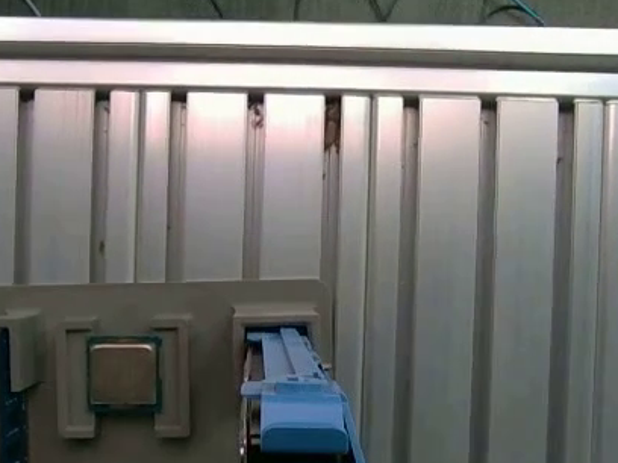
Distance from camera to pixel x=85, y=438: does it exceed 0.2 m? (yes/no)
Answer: yes
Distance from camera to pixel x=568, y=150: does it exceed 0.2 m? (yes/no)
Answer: yes
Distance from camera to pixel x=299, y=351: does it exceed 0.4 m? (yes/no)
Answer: no
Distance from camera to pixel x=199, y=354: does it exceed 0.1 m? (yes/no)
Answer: yes
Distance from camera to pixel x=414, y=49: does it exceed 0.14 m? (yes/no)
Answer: yes
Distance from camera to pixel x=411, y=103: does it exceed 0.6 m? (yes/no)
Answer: no
